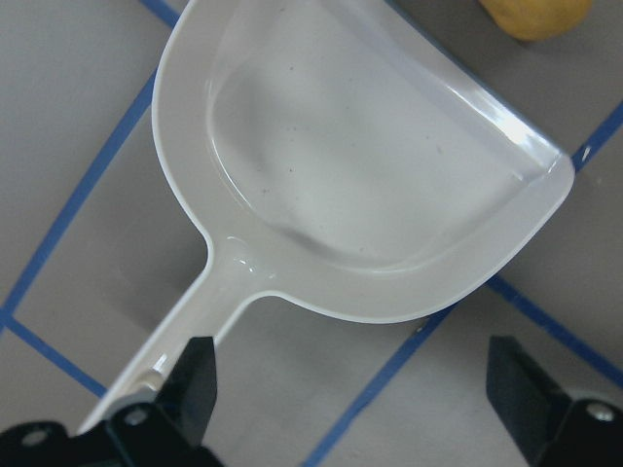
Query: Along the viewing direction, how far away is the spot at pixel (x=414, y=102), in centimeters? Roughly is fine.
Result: Roughly 29 centimeters from the viewpoint.
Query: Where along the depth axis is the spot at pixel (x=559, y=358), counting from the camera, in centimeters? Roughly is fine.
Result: 32 centimeters from the camera.
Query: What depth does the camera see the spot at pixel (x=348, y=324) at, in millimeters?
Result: Close to 324 millimeters.
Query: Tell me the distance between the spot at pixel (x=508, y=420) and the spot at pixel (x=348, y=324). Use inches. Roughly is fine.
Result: It comes to 8 inches.
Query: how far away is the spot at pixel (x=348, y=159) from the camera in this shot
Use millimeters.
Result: It's roughly 303 millimeters from the lens.
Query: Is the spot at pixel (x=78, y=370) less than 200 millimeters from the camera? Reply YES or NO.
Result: NO
